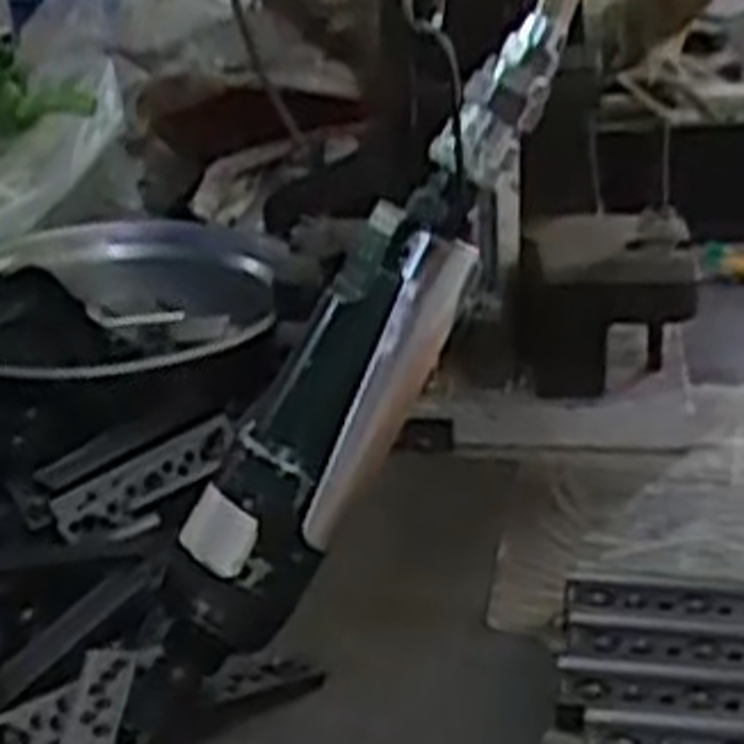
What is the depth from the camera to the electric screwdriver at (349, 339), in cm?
42.7
